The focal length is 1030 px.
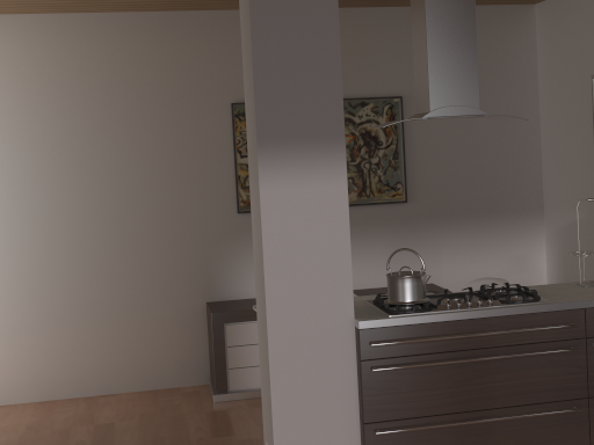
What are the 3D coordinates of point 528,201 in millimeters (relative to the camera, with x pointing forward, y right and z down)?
(7882, 1798, -166)

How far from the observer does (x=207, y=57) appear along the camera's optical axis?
24.4ft

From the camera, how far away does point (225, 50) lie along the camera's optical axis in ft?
24.4

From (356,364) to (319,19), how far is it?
158 centimetres

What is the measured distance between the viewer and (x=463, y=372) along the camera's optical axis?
15.5 ft

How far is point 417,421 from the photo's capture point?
4702mm

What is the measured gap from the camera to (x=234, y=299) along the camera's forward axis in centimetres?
758

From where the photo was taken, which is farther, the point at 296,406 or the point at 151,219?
the point at 151,219

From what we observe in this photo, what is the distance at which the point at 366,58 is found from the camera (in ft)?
25.0

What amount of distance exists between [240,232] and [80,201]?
3.75ft

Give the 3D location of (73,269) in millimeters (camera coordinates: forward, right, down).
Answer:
(7392, -1560, 327)

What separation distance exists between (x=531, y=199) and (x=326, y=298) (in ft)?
12.0

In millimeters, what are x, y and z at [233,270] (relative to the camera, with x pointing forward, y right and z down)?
(7568, -455, 349)

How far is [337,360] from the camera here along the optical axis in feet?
15.4

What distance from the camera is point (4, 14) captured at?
7.20 metres

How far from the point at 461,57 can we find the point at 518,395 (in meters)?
1.61

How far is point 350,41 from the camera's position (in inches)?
299

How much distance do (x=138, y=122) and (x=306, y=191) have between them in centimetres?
305

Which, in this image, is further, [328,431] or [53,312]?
[53,312]

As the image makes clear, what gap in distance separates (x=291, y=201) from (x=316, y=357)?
72 cm

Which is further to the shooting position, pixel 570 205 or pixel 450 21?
pixel 570 205
